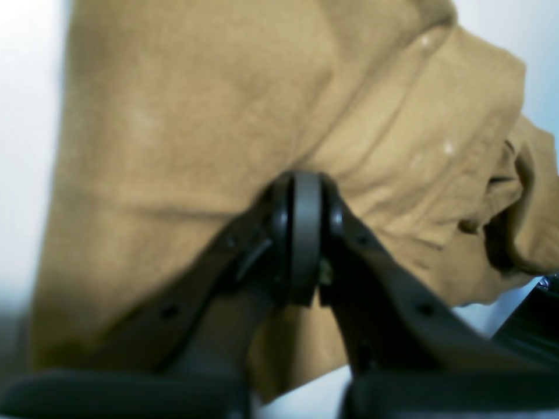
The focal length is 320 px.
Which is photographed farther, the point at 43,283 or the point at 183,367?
the point at 43,283

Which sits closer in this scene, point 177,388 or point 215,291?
point 177,388

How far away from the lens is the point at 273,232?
8.9 centimetres

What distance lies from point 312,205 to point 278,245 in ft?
0.052

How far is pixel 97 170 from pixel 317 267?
6.5 cm

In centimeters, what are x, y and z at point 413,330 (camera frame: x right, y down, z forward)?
(2.5, 2.3, 5.7)

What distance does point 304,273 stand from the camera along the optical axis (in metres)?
0.096

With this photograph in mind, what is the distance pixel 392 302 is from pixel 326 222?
0.035 meters

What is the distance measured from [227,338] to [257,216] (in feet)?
0.139

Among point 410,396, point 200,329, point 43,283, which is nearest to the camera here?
point 410,396

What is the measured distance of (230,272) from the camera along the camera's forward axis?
78 mm

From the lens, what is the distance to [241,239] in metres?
0.087

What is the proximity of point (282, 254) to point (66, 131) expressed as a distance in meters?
0.064

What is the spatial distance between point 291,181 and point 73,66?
0.063m

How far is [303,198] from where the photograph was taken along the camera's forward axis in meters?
0.095

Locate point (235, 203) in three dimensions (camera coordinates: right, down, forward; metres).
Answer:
(-0.014, -0.002, 0.103)

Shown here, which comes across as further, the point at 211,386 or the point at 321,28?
the point at 321,28

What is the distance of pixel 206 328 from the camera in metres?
0.063

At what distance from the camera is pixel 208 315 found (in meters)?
0.066

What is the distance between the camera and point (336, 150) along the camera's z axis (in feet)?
0.401

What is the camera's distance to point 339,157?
0.403ft

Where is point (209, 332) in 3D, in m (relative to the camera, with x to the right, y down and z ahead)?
(-0.013, 0.024, 0.062)

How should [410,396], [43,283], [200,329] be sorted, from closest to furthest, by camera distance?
[410,396]
[200,329]
[43,283]
